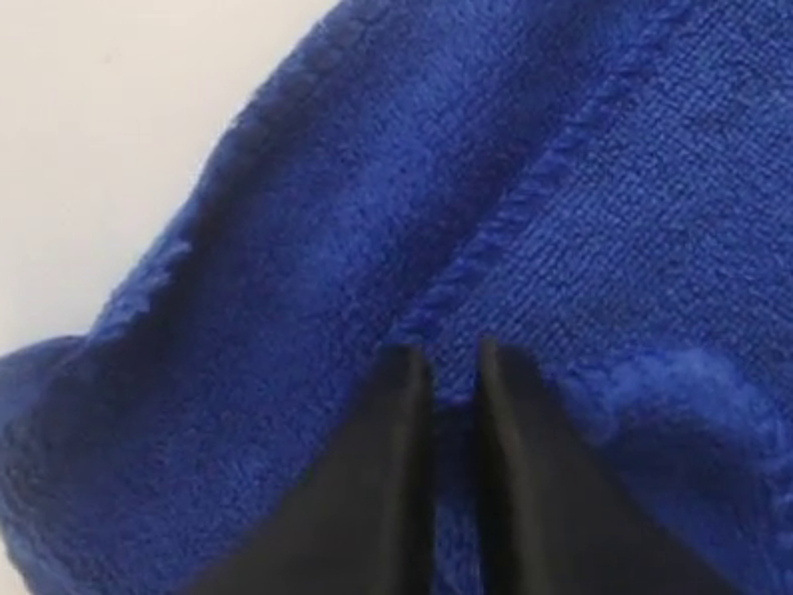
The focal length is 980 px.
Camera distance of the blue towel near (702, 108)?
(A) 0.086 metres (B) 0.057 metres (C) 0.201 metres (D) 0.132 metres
D
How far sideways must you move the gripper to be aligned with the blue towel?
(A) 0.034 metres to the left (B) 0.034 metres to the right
B
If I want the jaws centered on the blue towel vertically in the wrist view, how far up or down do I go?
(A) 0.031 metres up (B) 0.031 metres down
A
